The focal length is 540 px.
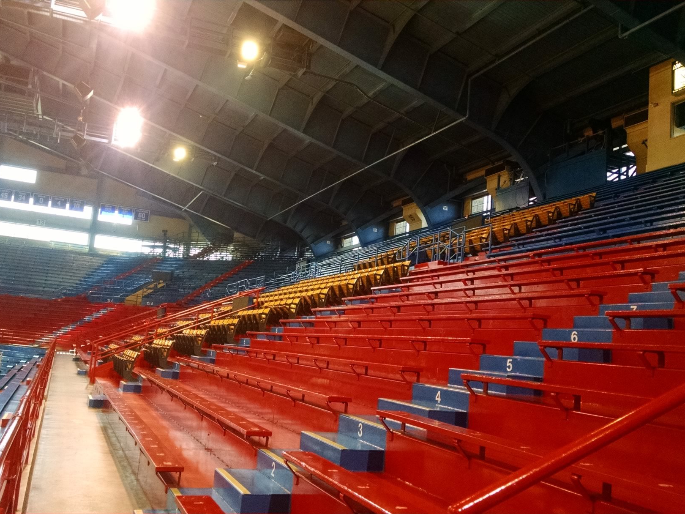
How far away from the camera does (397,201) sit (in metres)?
19.6

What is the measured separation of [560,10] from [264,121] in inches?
351

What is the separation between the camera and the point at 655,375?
9.75ft

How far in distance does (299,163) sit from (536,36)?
9.22 meters

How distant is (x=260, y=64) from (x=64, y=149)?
17.9 metres

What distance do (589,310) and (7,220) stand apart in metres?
28.5

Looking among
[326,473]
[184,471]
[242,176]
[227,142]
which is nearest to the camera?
[326,473]

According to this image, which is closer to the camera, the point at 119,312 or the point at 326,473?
the point at 326,473

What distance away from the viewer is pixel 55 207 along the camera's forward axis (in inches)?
1063

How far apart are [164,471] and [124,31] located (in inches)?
402

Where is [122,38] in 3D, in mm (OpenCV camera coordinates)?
(-5120, -5084, 12559)

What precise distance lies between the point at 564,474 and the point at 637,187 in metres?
9.66

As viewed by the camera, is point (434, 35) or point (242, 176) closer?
point (434, 35)

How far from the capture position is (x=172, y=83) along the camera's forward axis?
15.1m

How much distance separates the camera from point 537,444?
3024 mm

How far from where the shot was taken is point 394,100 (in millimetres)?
13625

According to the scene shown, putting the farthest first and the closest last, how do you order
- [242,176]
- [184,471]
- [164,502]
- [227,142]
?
[242,176] > [227,142] > [184,471] > [164,502]

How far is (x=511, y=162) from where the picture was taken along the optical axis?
15086 millimetres

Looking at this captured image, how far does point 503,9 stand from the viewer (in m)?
10.1

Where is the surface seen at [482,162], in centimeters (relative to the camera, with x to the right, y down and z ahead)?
(416, -283, 1619)

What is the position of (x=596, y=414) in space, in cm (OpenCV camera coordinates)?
(130, 81, 279)

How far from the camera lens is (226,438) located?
17.4ft
